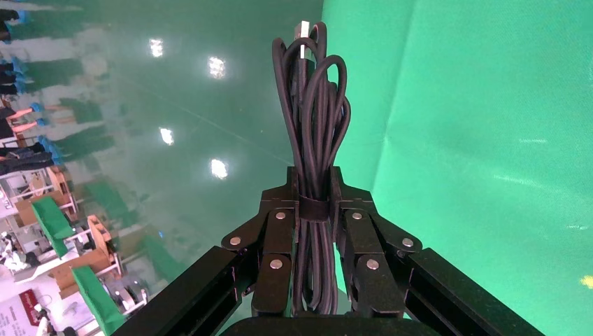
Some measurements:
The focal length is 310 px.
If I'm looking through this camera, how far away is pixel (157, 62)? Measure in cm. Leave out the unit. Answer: 61.6
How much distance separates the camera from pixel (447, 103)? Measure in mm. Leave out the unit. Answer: 308
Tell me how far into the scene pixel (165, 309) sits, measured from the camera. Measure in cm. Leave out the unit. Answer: 8.1
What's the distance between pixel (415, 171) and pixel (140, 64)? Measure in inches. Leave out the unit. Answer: 24.4
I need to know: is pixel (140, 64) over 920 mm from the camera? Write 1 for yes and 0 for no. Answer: 0
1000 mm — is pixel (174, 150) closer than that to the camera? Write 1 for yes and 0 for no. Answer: 1
